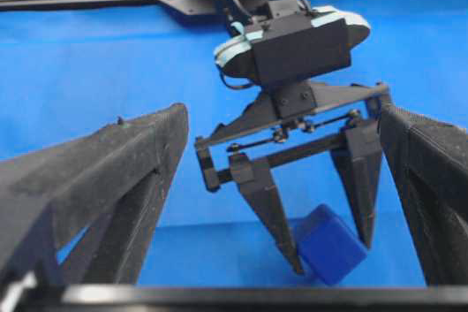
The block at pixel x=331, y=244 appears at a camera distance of 40.6 centimetres.
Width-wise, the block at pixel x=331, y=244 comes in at 5.0 centimetres.
